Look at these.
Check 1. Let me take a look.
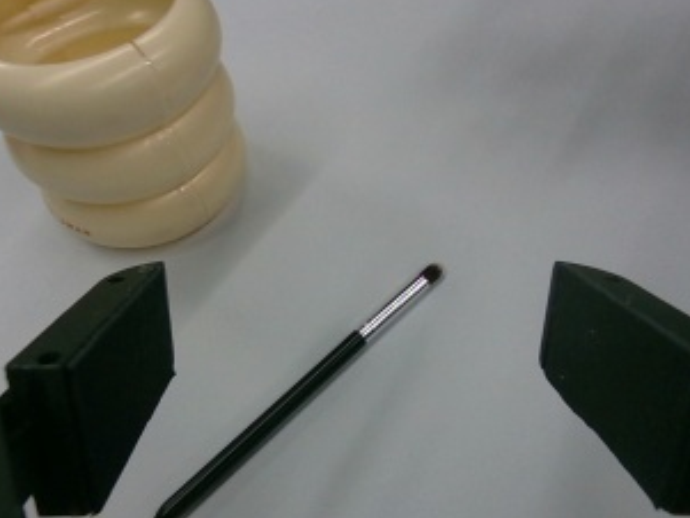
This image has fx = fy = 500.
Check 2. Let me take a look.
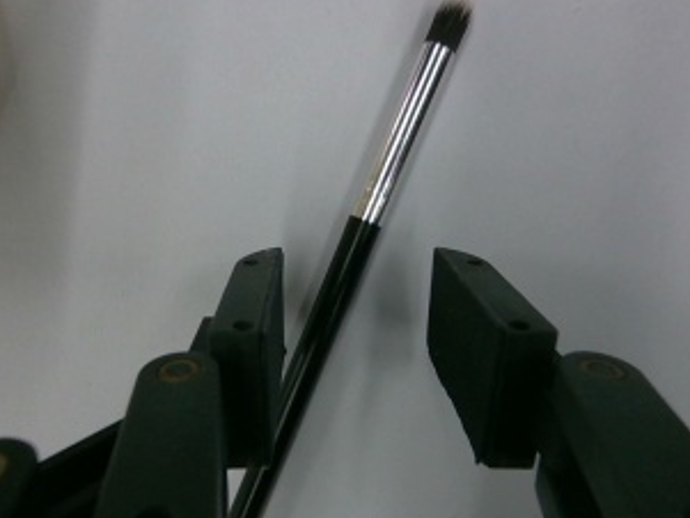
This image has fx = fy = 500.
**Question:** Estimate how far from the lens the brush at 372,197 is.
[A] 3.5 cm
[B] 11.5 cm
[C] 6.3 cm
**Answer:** B

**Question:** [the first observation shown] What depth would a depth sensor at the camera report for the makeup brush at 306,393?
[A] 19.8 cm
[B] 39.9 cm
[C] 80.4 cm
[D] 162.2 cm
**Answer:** A

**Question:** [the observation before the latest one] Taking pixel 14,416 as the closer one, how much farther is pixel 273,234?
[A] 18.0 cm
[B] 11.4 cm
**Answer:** A

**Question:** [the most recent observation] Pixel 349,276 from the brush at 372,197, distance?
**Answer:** 1.9 cm.

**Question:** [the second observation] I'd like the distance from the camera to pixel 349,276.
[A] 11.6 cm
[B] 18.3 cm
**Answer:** A

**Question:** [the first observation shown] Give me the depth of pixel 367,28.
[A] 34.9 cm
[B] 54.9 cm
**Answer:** A

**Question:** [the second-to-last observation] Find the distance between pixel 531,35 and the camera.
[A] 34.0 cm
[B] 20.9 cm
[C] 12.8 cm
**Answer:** A

